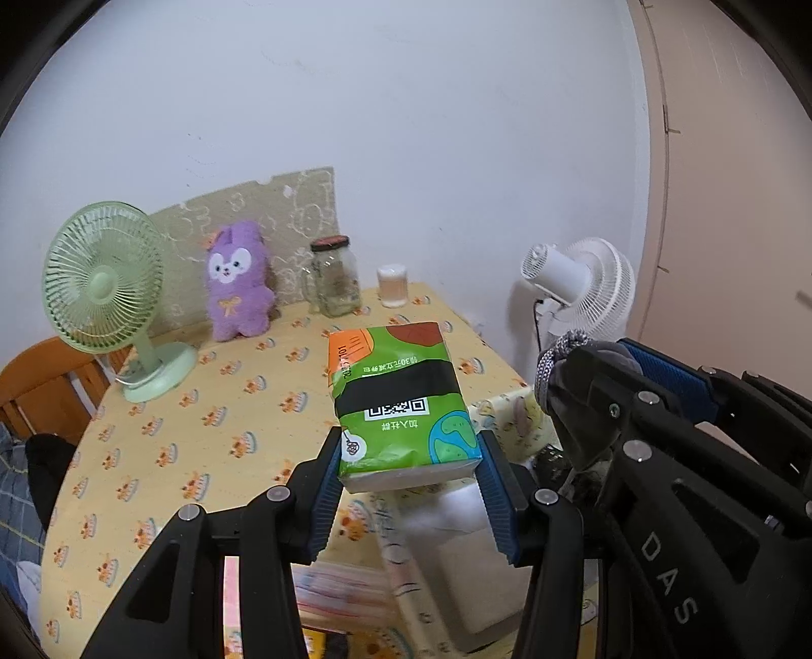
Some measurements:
width of the green tissue pack seen at (401, 401) - 5.0 cm
estimated depth of the purple plush rabbit seen at (236, 284) - 48.9 cm
further back: the yellow table seen at (168, 431) or the green tissue pack seen at (401, 401) - The yellow table
camera proximity the small white container seen at (392, 287) vs the light container seen at (457, 548) - The light container
